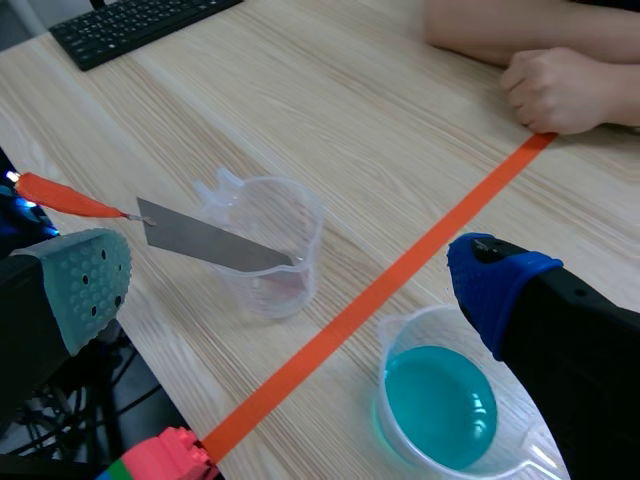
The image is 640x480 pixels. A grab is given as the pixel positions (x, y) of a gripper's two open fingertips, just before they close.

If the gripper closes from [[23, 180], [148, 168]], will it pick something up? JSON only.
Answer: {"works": false, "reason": "misses"}

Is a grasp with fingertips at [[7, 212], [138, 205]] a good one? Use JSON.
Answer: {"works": true}

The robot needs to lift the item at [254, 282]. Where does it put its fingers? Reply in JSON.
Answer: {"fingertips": [[253, 317], [264, 227]]}

